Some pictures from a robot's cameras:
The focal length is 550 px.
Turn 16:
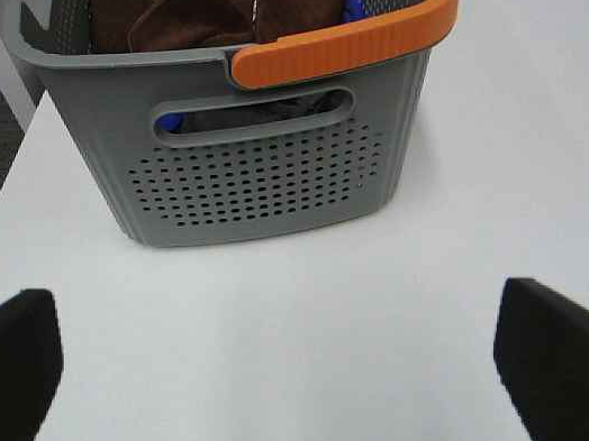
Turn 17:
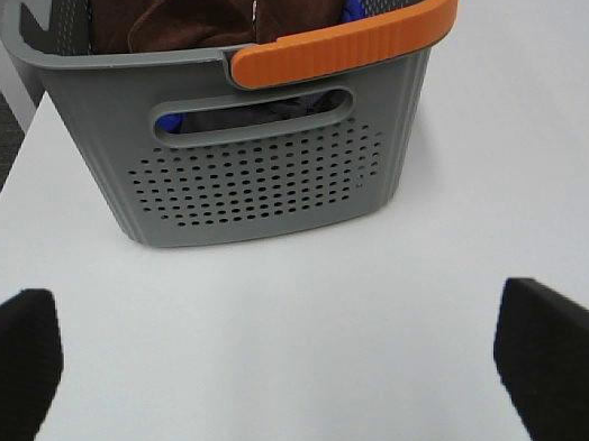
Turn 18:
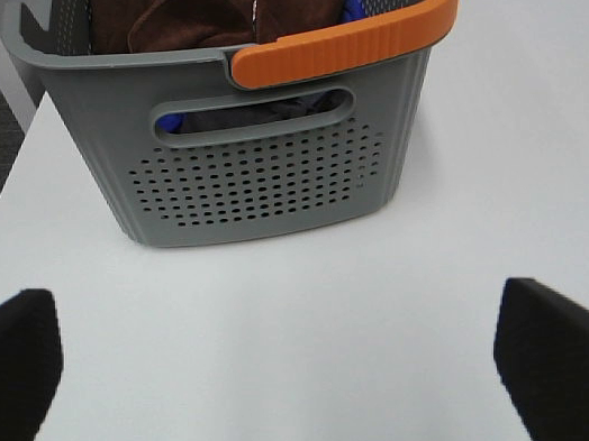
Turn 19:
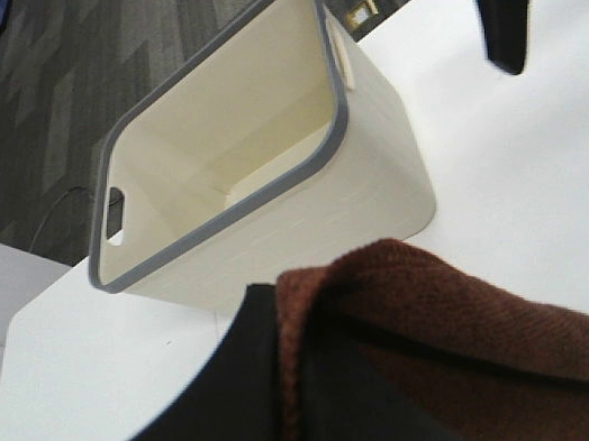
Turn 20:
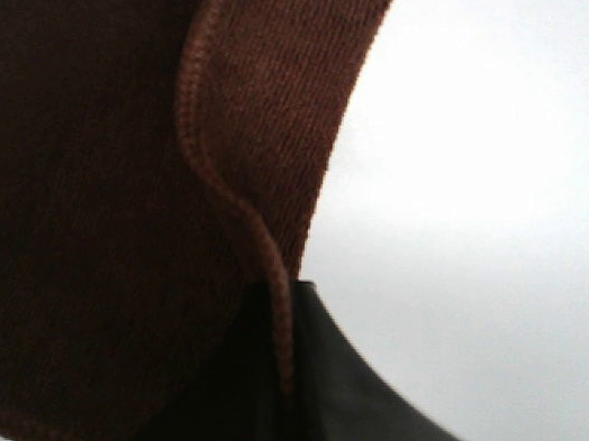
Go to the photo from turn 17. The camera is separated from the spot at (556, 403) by 10.5 cm.
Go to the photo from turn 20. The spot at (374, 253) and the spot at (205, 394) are 12.6 cm apart.
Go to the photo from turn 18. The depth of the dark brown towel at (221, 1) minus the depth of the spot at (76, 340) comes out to 7.0 cm.
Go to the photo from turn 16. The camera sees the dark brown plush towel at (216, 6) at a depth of 46.4 cm.
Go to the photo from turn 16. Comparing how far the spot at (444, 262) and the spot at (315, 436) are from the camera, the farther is the spot at (444, 262).
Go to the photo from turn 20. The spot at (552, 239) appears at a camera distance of 21.4 cm.
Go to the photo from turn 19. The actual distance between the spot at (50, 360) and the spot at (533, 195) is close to 85.8 cm.
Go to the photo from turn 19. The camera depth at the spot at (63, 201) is 297.4 cm.
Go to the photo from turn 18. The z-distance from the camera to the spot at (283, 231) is 43.0 cm.
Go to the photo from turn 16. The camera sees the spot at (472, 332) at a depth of 39.0 cm.
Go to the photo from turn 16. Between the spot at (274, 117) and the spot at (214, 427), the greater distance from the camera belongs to the spot at (274, 117).
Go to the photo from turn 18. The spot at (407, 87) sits 34.1 cm from the camera.
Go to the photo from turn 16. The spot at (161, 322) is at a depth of 39.8 cm.
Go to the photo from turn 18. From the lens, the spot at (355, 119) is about 34.6 cm away.
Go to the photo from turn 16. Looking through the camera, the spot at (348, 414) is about 35.8 cm away.
